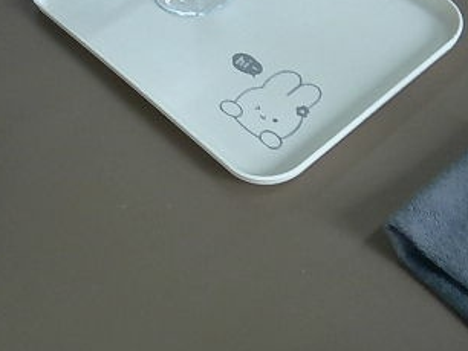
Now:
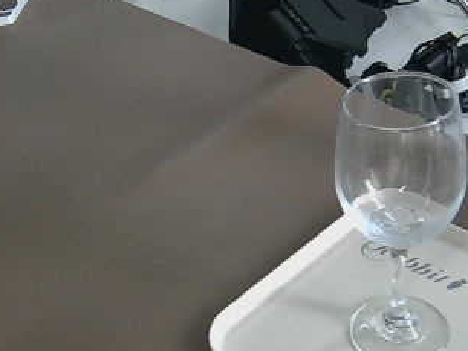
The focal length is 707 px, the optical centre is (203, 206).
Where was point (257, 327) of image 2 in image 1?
out of view
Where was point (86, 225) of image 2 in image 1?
out of view
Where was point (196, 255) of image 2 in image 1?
out of view
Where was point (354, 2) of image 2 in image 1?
out of view
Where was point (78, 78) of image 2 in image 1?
out of view
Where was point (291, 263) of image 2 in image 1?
out of view
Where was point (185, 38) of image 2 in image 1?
out of view
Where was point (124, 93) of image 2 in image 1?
out of view
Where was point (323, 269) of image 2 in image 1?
out of view
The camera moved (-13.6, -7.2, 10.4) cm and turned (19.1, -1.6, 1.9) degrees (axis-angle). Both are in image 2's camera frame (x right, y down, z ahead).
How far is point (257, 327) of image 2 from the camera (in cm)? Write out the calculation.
Same point in image 1: out of view, so can't triangulate
Depth by eye ≈ 54.5 cm
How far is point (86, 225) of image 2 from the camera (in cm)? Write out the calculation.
Same point in image 1: out of view, so can't triangulate
Depth by eye ≈ 68.2 cm
